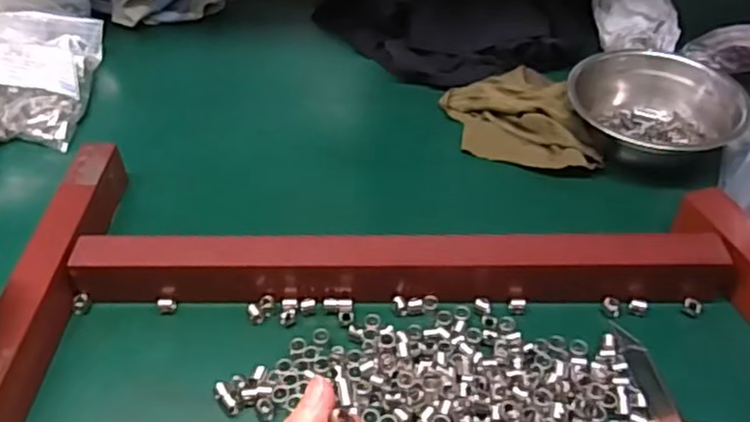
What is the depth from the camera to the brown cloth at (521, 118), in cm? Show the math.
Edges: (439, 101), (602, 165)
Real size parallel to the image plane ≈ 14.3 cm
Size in pixels = √((602 − 439)² + (165 − 101)²) = 175 px
Focal length ≈ 670 px
Distance from the camera = focal length × real size / size in pixels = 670 × 14.3 / 175 = 54.7 cm
